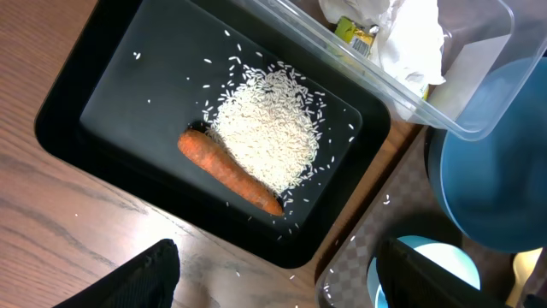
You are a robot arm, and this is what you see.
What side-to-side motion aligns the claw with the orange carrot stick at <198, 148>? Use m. 0.069 m left.
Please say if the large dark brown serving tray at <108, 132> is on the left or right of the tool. Left.
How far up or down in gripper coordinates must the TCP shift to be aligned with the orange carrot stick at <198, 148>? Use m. 0.034 m down.
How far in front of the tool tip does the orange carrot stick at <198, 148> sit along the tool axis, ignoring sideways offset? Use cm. 15.8 cm.
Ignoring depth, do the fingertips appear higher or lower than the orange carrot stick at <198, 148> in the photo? Lower.
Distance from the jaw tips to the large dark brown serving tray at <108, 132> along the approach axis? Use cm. 17.8 cm.
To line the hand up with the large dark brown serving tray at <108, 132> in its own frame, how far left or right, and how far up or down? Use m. 0.161 m left and 0.026 m down.
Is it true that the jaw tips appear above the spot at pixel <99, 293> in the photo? Yes.
